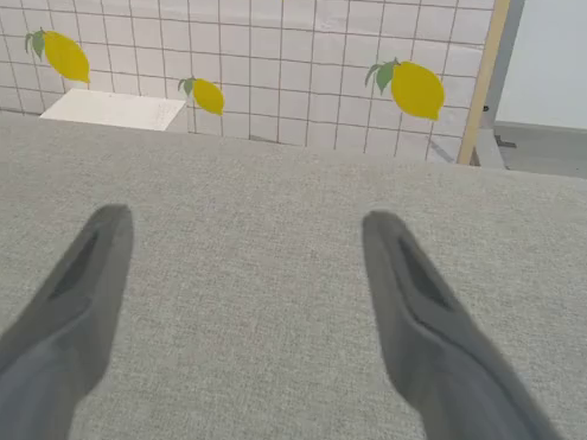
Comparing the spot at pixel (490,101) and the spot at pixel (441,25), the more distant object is the spot at pixel (490,101).
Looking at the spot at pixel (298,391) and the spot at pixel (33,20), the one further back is the spot at pixel (33,20).
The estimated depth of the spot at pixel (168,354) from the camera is two hundred sixty-five millimetres.
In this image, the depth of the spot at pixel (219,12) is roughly eight hundred seventy-two millimetres.
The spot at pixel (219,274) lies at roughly three hundred eight millimetres from the camera.
